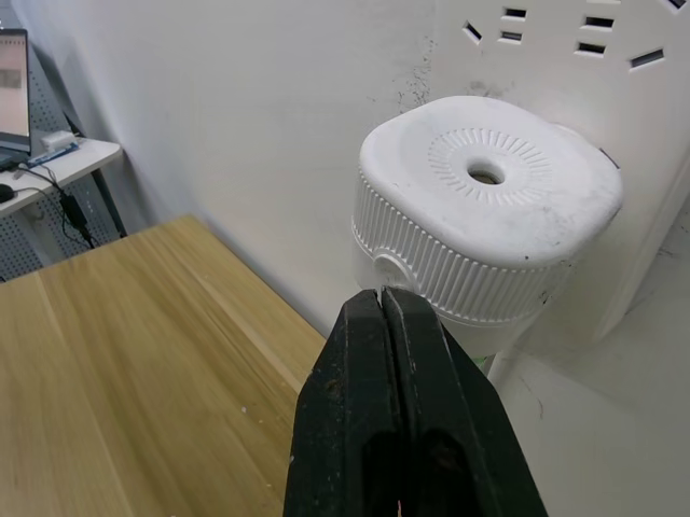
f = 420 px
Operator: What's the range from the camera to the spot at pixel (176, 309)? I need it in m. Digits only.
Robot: 0.411
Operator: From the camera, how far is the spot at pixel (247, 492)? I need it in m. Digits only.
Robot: 0.267
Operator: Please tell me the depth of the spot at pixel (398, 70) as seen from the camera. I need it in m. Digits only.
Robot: 0.209
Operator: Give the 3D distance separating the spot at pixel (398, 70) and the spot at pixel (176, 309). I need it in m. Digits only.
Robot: 0.312
